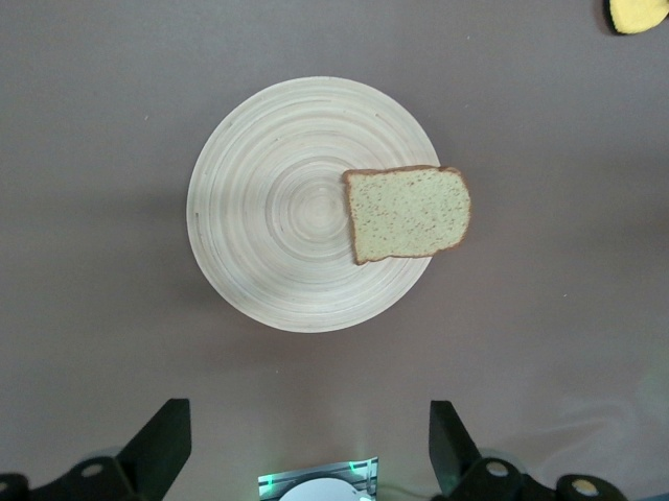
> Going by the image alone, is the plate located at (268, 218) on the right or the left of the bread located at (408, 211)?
Left
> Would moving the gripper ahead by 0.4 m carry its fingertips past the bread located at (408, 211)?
Yes
